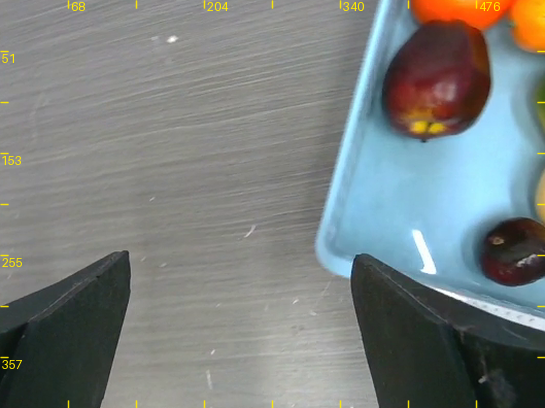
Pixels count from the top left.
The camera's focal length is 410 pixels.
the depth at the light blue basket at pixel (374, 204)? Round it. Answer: 35 cm
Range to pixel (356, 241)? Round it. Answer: 34 cm
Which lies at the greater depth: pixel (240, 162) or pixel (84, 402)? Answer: pixel (240, 162)
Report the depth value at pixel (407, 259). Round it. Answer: 34 cm
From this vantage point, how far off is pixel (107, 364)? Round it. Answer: 12 cm
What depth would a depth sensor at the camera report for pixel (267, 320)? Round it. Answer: 35 cm
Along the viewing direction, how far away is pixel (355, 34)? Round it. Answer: 37 cm
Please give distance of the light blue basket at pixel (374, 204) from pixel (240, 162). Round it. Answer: 12 cm
